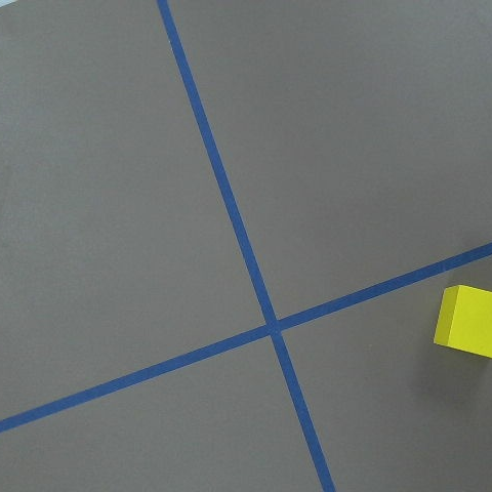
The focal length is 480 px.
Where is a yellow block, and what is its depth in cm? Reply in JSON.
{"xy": [479, 320], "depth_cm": 36.7}
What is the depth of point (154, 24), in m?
0.470
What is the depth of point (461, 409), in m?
0.407
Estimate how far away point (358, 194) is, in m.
0.436
